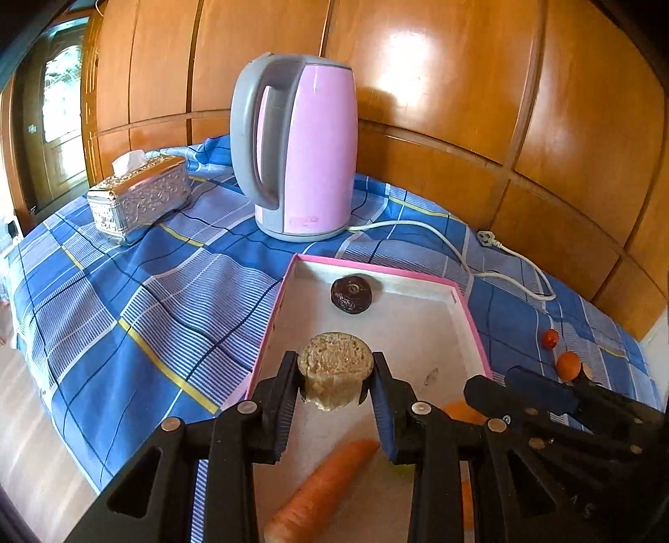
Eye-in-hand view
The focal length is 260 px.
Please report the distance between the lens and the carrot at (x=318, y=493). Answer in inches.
Maybe 4 inches.
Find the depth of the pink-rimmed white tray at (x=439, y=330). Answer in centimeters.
Its depth is about 25 centimeters.
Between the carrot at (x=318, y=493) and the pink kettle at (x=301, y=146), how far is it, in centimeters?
That's roughly 31 centimeters.
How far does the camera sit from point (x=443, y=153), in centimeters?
Depth: 39 centimeters.
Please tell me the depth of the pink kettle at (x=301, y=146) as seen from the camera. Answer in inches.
The depth is 10 inches.
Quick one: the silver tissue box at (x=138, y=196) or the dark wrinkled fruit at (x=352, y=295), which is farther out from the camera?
My answer is the silver tissue box.
